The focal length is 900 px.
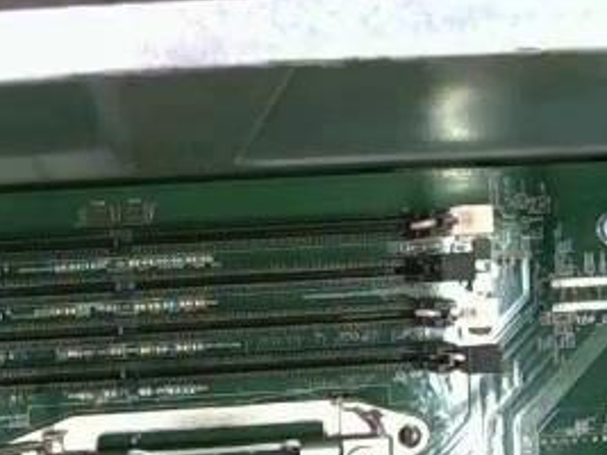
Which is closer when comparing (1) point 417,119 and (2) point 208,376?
(1) point 417,119

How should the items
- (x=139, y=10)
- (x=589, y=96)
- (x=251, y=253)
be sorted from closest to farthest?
(x=139, y=10) < (x=589, y=96) < (x=251, y=253)

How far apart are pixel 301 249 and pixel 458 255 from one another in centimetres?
3.6

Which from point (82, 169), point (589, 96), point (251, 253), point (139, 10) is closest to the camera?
point (139, 10)

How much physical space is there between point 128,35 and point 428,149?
0.145 metres

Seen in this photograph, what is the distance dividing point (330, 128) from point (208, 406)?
0.252ft

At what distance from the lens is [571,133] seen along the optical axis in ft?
0.633

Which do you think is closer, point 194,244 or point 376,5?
point 376,5

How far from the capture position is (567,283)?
226 mm

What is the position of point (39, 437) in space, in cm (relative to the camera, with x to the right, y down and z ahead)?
(-6.2, 4.9, 20.2)

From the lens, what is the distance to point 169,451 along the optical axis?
0.666 feet

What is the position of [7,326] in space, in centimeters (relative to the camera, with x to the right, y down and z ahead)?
(-6.9, 2.3, 20.2)

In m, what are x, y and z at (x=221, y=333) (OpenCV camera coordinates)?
(-0.019, 0.025, 0.210)

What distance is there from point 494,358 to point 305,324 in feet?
0.140

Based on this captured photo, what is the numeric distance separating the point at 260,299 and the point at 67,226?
4.8 cm

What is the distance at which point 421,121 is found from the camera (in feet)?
0.547

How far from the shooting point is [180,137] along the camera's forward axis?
164mm

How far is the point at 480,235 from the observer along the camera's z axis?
21.0cm

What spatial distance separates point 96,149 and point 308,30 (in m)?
0.112

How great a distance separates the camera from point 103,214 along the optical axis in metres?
0.208

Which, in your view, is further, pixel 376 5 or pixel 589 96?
pixel 589 96

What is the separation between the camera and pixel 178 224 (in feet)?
0.691

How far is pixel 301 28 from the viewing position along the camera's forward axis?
0.217 feet
